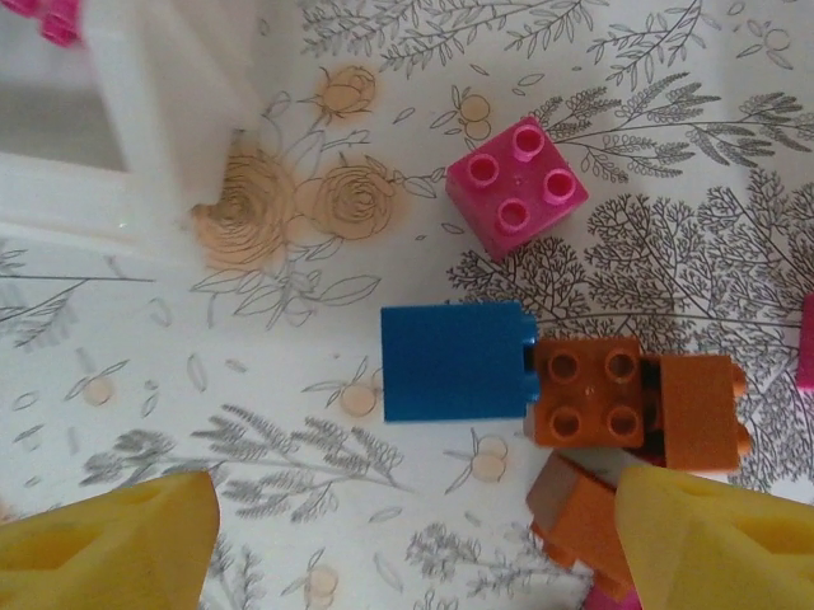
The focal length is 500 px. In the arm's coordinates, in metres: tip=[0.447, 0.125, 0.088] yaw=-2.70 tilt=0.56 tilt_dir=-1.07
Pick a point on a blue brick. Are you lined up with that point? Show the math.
Blue brick: at (455, 361)
Going straight down, the gripper lands at: (422, 438)
Gap right in the image: about 0.010 m
Gap up in the image: about 0.025 m
Image right, in the arm's axes = (cos(yaw), sin(yaw)) = (cos(-2.70), sin(-2.70)) = (-0.904, -0.427)
Image up, in the arm's axes = (-sin(yaw), cos(yaw)) = (0.427, -0.904)
Move = gap right * image right + gap up * image up = 0.010 * (-0.904, -0.427) + 0.025 * (0.427, -0.904) = (0.002, -0.027) m
Target = tip + move = (0.447, 0.125) + (0.002, -0.027) = (0.449, 0.098) m
Length of the move = sqrt(0.002^2 + (-0.027)^2) = 0.027 m
Lined up (within 0.02 m)? 0.027 >= 0.02, so no
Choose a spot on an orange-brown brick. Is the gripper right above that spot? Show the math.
Orange-brown brick: at (586, 390)
Going straight down, the gripper lands at: (422, 438)
Gap right in the image: about 0.048 m
Gap up in the image: about 0.016 m
Image right, in the arm's axes = (cos(yaw), sin(yaw)) = (cos(-2.70), sin(-2.70)) = (-0.904, -0.427)
Image up, in the arm's axes = (-sin(yaw), cos(yaw)) = (0.427, -0.904)
Move = gap right * image right + gap up * image up = 0.048 * (-0.904, -0.427) + 0.016 * (0.427, -0.904) = (-0.037, -0.035) m
Target = tip + move = (0.447, 0.125) + (-0.037, -0.035) = (0.410, 0.090) m
Length of the move = sqrt((-0.037)^2 + (-0.035)^2) = 0.051 m
Lined up (within 0.02 m)? 0.051 >= 0.02, so no
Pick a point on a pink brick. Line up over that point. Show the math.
Pink brick: at (515, 187)
Going straight down, the gripper lands at: (422, 438)
Gap right in the image: about 0.030 m
Gap up in the image: about 0.077 m
Image right, in the arm's axes = (cos(yaw), sin(yaw)) = (cos(-2.70), sin(-2.70)) = (-0.904, -0.427)
Image up, in the arm's axes = (-sin(yaw), cos(yaw)) = (0.427, -0.904)
Move = gap right * image right + gap up * image up = 0.030 * (-0.904, -0.427) + 0.077 * (0.427, -0.904) = (0.006, -0.082) m
Target = tip + move = (0.447, 0.125) + (0.006, -0.082) = (0.453, 0.043) m
Length of the move = sqrt(0.006^2 + (-0.082)^2) = 0.082 m
Already lined up (within 0.02 m)? 0.082 >= 0.02, so no
